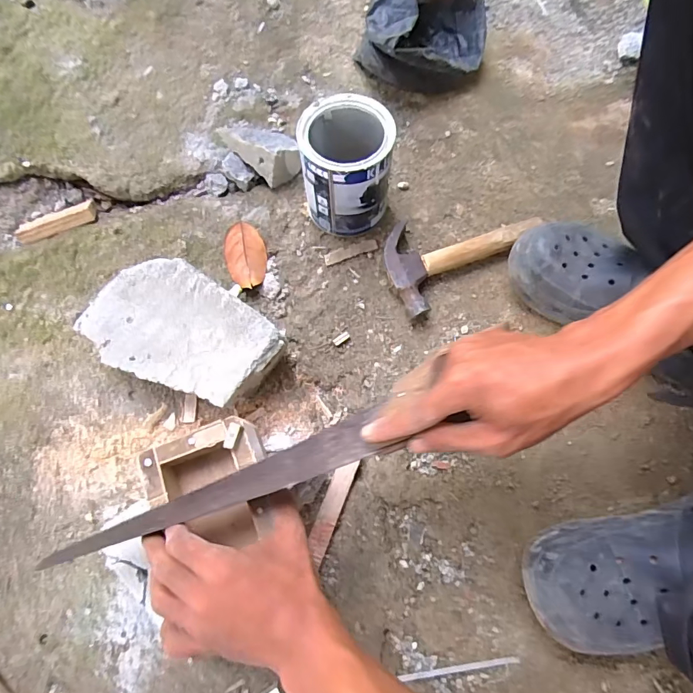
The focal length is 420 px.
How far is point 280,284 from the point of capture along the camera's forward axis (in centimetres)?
57.0

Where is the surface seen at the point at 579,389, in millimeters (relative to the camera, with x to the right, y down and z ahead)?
(142, 26, 259)

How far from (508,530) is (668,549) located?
143mm

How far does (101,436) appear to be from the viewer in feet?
1.636

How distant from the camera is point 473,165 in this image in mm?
619

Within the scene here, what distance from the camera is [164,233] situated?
581 millimetres

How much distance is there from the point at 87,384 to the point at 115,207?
290mm

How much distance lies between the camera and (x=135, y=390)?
51.8 cm

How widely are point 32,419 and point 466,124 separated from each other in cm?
71.3

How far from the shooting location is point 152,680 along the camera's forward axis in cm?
43.3

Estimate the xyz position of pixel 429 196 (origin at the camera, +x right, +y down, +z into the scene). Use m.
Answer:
(0.118, -0.214, 0.605)

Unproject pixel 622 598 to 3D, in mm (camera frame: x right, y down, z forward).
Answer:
(253, 231, 388)

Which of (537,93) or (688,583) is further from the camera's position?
(537,93)

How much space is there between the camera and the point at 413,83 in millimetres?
638

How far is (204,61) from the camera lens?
683 millimetres

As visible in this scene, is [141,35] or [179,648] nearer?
[179,648]

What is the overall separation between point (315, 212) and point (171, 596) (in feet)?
1.455

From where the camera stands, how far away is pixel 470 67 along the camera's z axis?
0.646 m

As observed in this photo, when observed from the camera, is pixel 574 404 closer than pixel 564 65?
Yes

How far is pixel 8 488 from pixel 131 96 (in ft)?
1.915

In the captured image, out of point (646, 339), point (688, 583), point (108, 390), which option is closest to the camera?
point (646, 339)

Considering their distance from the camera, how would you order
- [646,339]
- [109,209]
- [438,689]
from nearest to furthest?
[646,339] < [438,689] < [109,209]

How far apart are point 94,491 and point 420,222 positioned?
1.727ft
